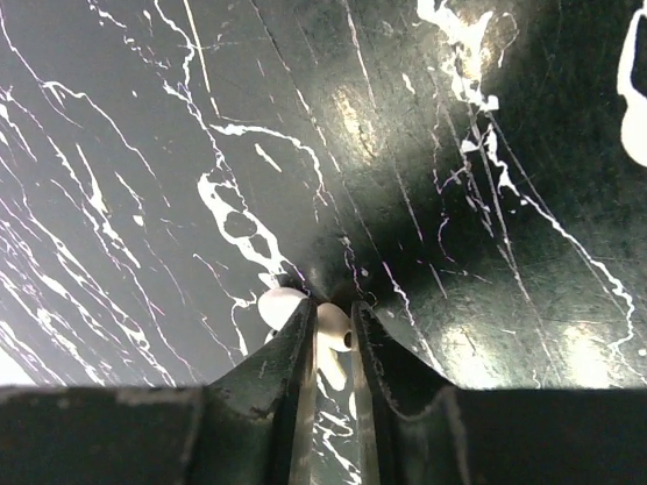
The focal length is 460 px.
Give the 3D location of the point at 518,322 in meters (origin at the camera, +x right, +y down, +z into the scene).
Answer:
(0.053, 0.022, 0.122)

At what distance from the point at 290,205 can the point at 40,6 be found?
0.108 m

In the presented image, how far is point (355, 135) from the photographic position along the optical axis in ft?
0.384

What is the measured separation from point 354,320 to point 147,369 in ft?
0.741

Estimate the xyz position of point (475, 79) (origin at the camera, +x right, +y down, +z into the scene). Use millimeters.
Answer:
(31, -34, 94)

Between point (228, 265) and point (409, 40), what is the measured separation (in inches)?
4.56

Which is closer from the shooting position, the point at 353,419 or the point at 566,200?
the point at 566,200

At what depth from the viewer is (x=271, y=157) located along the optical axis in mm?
137

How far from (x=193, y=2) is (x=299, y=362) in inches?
3.79

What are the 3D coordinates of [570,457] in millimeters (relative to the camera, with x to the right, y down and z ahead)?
(17, 15, 30)

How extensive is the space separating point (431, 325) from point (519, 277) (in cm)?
3.6

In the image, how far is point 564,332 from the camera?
11.6 cm

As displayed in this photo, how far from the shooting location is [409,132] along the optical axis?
10.8 cm

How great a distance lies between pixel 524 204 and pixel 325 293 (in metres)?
0.078

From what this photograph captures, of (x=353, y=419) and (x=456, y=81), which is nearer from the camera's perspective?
(x=456, y=81)

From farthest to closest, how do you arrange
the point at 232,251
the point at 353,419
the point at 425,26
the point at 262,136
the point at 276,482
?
the point at 353,419, the point at 232,251, the point at 262,136, the point at 425,26, the point at 276,482

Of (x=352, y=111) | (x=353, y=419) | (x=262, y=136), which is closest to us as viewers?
(x=352, y=111)

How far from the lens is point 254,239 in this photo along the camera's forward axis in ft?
0.540

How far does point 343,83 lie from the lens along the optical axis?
111 mm

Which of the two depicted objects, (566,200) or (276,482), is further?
(566,200)

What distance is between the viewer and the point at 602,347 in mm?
112

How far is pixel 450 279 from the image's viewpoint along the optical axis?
4.98 inches

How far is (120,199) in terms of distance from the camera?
20.0 centimetres
